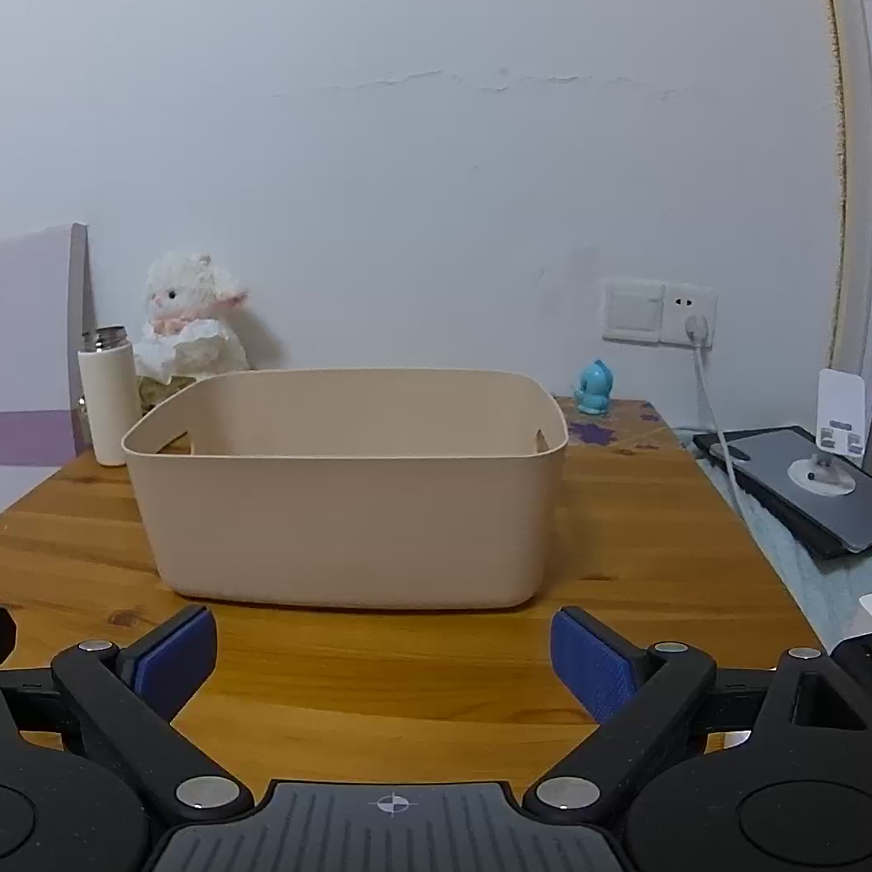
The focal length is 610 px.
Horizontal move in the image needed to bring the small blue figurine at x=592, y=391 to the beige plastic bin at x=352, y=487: left.
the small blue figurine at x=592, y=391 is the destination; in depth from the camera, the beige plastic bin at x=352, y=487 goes farther
